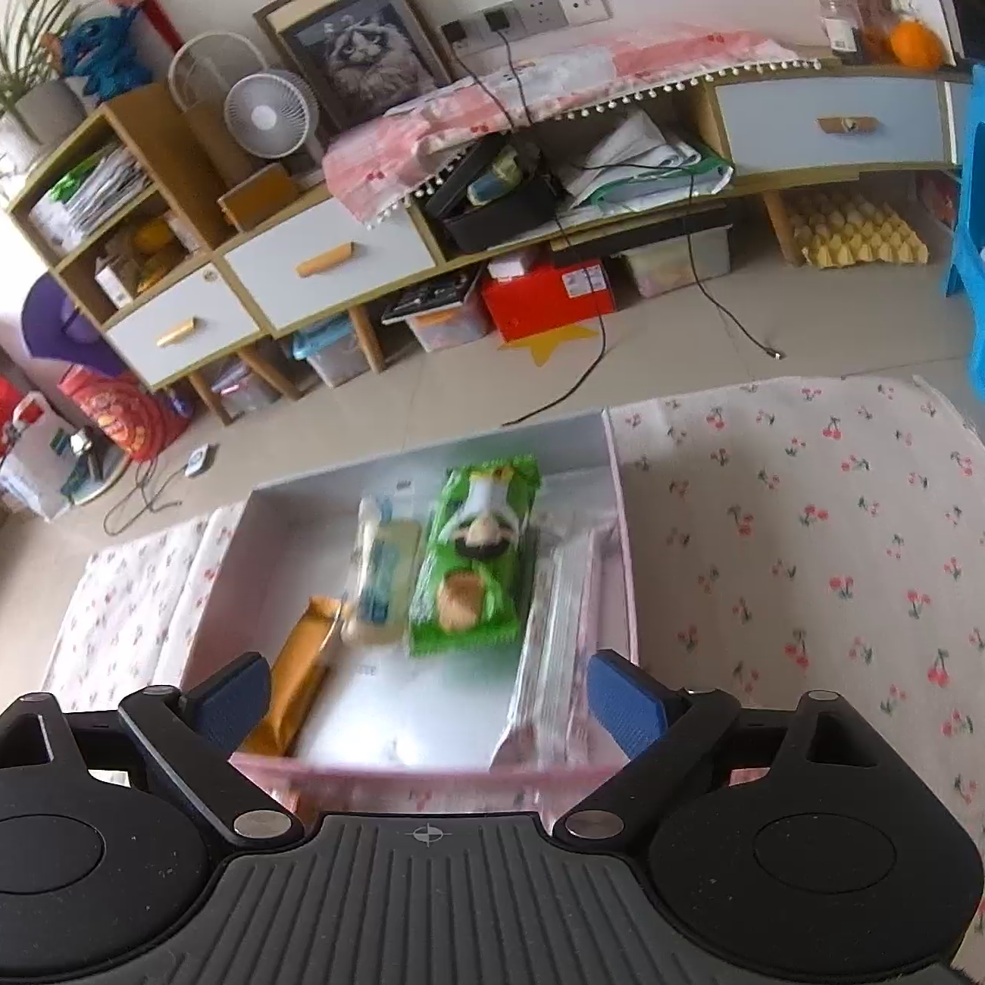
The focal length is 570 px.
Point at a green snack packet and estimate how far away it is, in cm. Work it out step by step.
Position in the image: (464, 596)
Opposite edges: (426, 549), (521, 562)
Size in pixels = √((521 − 426)² + (562 − 549)²) = 96 px
Actual size ≈ 4.9 cm
Distance from the camera = focal length × actual size / size in pixels = 570 × 4.9 / 96 = 29.1 cm
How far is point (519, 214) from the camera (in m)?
0.82
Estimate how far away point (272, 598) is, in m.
0.38
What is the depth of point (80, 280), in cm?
101.2
